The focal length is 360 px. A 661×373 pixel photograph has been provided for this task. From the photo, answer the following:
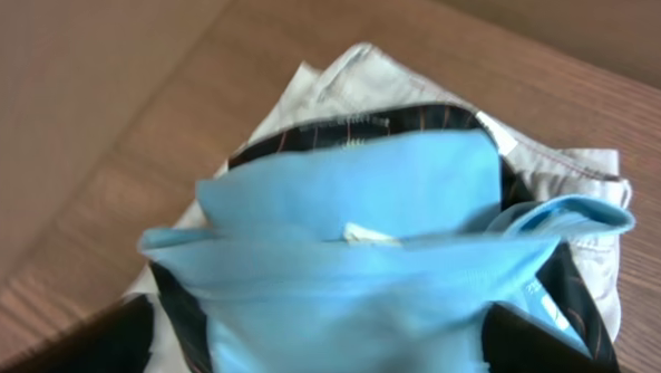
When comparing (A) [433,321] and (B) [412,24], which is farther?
(B) [412,24]

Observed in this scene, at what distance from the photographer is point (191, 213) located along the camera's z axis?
0.900 feet

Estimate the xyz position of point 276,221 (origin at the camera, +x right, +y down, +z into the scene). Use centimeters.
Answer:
(-2.4, 1.6, 16.4)

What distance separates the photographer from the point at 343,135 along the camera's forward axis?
199mm

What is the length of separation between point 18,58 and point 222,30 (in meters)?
0.167

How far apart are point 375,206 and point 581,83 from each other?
0.270 metres

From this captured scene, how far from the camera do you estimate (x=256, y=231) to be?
0.163 m

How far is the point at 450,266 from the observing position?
0.517 ft

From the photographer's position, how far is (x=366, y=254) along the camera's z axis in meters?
0.155

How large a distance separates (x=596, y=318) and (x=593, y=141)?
16.9 cm

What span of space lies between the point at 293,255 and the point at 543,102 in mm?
274

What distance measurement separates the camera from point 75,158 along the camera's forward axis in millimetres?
286

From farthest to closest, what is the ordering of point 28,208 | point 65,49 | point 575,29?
point 575,29
point 65,49
point 28,208

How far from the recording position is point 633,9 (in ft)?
1.117

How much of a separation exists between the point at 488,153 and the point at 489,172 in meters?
0.011

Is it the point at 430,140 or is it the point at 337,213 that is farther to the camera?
the point at 430,140

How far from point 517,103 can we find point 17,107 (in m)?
0.414

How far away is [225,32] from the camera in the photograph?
337 millimetres

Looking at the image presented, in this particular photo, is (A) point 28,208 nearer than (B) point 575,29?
Yes

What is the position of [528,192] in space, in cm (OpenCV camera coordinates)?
(11.9, 0.4, 22.0)

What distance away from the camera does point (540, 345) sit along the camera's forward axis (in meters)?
0.069

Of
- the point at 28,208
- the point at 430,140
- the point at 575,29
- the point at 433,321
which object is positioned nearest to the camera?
the point at 433,321

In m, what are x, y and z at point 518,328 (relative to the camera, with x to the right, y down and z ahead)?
(0.039, 0.030, 0.076)
